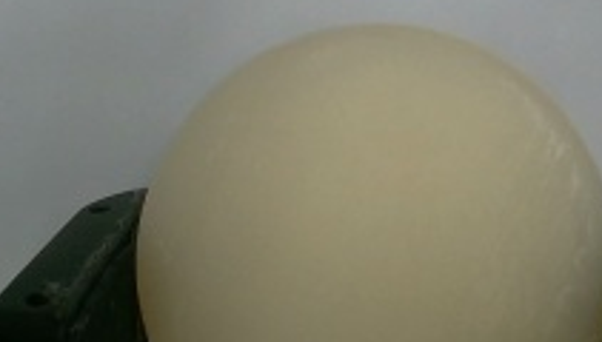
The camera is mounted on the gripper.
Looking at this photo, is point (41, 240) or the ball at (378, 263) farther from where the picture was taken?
Point (41, 240)
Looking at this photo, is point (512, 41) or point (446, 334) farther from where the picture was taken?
Point (512, 41)
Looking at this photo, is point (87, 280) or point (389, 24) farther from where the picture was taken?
Point (389, 24)
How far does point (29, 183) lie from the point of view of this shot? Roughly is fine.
13 centimeters
